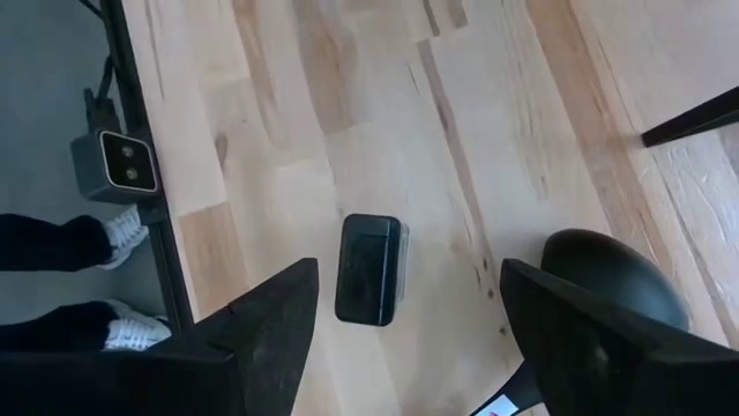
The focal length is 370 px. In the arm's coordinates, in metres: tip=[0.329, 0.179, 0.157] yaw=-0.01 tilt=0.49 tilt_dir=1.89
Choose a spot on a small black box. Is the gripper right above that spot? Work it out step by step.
Small black box: at (372, 268)
Where the gripper would land: (429, 257)
Offset right in the image: about -0.027 m
Offset up in the image: about -0.003 m
Image right, in the arm's axes = (cos(yaw), sin(yaw)) = (cos(-0.01), sin(-0.01)) = (1.000, -0.010)
Image up, in the arm's axes = (-sin(yaw), cos(yaw)) = (0.010, 1.000)
Move = offset right * image right + offset up * image up = -0.027 * (1.000, -0.010) + (-0.003) * (0.010, 1.000) = (-0.027, -0.003) m
Target = tip + move = (0.329, 0.179) + (-0.027, -0.003) = (0.302, 0.176) m
Length of the move = sqrt((-0.027)^2 + (-0.003)^2) = 0.027 m
Lined up (within 0.02 m)? 0.027 >= 0.02, so no
